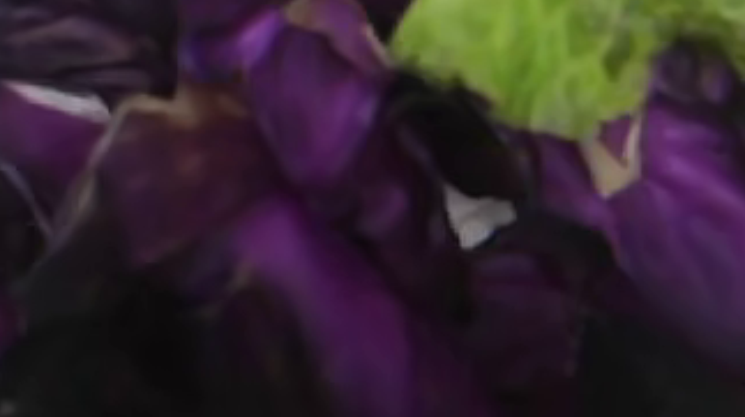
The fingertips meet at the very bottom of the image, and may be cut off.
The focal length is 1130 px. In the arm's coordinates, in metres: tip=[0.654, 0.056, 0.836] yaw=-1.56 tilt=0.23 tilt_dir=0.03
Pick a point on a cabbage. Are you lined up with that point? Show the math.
Cabbage: pixel (287, 215)
Where the gripper would land: (341, 386)
Error right in the picture ≈ -0.006 m
Error up in the picture ≈ 0.018 m
Picture right, in the arm's axes = (cos(yaw), sin(yaw)) = (cos(-1.56), sin(-1.56)) = (0.011, -1.000)
Picture up, in the arm's axes = (-sin(yaw), cos(yaw)) = (1.000, 0.011)
Move = error right * picture right + error up * picture up = -0.006 * (0.011, -1.000) + 0.018 * (1.000, 0.011) = (0.018, 0.006) m
New position = tip + move = (0.654, 0.056) + (0.018, 0.006) = (0.672, 0.062) m
Distance to move = sqrt(0.018^2 + 0.006^2) = 0.019 m
Lined up (within 0.02 m)? 0.019 < 0.02, so yes
